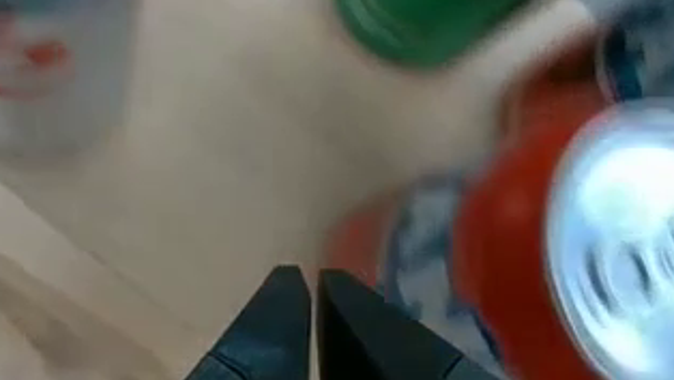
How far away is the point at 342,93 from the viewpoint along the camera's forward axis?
9.89 inches

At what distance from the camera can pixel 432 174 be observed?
10.09 inches

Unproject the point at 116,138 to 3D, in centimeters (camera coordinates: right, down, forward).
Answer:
(-7.3, -1.7, 22.3)

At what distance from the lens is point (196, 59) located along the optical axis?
0.776 feet

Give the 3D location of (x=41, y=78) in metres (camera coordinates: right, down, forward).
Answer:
(-0.063, -0.024, 0.142)

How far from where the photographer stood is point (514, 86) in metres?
0.27

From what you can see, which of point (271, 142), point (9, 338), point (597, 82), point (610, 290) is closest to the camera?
point (610, 290)

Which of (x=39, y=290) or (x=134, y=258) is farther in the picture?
(x=39, y=290)

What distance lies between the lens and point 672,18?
0.19 m

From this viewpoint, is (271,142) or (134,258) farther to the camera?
(271,142)

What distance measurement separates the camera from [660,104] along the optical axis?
0.634 feet

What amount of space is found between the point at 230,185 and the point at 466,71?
0.10 meters

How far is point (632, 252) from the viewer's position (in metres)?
0.13

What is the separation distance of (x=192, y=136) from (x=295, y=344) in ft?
0.54

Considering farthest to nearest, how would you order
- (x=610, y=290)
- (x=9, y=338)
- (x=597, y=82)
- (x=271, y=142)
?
(x=9, y=338)
(x=271, y=142)
(x=597, y=82)
(x=610, y=290)

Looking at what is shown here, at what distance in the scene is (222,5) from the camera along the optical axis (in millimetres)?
243

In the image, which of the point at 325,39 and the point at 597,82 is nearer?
the point at 597,82

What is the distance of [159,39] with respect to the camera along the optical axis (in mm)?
234

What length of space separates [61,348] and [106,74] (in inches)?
8.63

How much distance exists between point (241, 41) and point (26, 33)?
127mm

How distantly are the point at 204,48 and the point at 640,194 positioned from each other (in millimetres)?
154

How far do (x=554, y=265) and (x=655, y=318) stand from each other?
2.2cm

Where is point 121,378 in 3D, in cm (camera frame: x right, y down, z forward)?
(-11.0, 9.6, 34.5)
